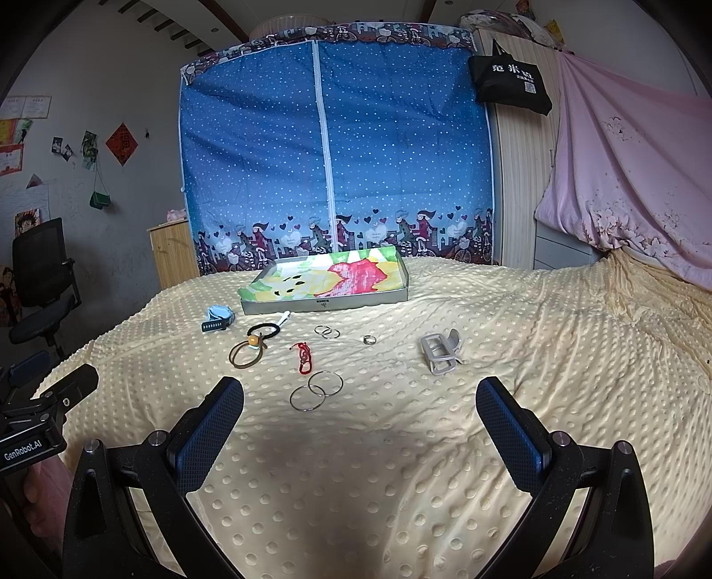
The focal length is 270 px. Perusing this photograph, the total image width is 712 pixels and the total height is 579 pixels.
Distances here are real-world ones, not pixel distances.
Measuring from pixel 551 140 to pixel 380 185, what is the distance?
1002 millimetres

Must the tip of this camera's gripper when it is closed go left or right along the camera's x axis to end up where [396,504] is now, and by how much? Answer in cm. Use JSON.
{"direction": "right", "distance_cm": 3.1}

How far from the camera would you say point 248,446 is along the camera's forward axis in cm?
24.0

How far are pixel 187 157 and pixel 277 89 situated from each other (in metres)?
0.58

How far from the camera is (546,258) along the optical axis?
113.5 centimetres

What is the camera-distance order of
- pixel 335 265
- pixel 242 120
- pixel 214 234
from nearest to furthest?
pixel 335 265 → pixel 242 120 → pixel 214 234

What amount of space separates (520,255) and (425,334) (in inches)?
45.30

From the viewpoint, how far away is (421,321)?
456 mm

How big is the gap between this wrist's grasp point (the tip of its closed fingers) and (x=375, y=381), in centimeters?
21.7

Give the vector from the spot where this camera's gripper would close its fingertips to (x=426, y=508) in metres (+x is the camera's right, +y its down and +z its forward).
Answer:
(0.055, 0.135, 0.043)

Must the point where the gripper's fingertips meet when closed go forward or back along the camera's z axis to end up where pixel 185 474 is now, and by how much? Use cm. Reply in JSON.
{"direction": "back", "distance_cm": 7.5}

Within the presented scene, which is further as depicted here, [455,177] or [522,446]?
[455,177]

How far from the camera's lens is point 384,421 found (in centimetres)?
28.0

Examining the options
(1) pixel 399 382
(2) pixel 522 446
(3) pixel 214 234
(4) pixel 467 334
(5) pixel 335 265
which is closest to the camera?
(2) pixel 522 446

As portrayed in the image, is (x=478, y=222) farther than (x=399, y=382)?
Yes

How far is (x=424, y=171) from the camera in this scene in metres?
1.06

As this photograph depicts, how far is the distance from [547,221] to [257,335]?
1.30m

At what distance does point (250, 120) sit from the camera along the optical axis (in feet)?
3.32

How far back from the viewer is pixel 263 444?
9.59 inches

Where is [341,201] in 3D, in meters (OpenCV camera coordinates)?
(-0.068, -0.424, 1.123)

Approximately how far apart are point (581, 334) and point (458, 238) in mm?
877

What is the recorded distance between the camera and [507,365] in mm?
330

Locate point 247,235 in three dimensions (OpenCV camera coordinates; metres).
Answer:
(-0.521, -0.306, 1.191)

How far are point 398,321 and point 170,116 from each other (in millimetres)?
3189

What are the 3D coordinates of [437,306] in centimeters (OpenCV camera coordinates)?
(14.3, 1.0, 47.9)

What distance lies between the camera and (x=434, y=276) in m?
0.61

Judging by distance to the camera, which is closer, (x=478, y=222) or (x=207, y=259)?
(x=478, y=222)
